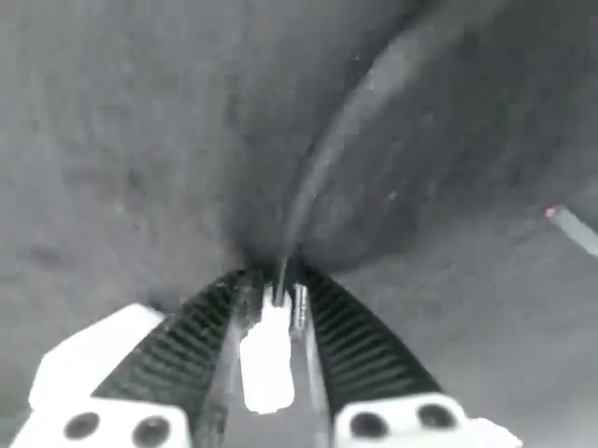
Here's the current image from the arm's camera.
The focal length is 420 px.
Depth reading at pixel (424,117)?
around 8.9 cm
Who's farther from the camera here, pixel (193,392) or pixel (270,351)?
pixel (270,351)
Tell me: pixel (342,283) or pixel (467,164), which is nearer the camera?
pixel (467,164)
Checking: how far is pixel (92,104) from my camera right now?
around 8.1 cm
